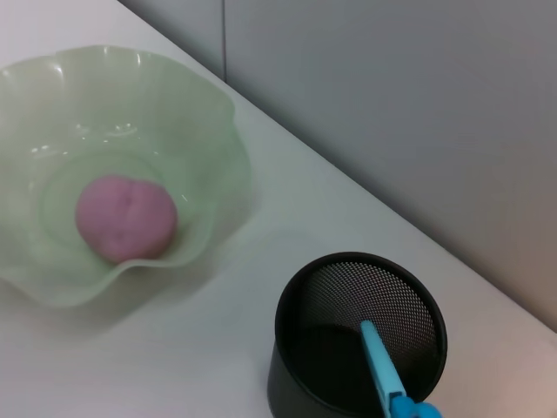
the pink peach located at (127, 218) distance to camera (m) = 0.34
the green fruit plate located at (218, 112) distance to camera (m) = 0.39
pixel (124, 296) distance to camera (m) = 0.36
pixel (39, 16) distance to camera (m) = 0.52
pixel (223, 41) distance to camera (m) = 0.47
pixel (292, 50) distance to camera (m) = 0.40
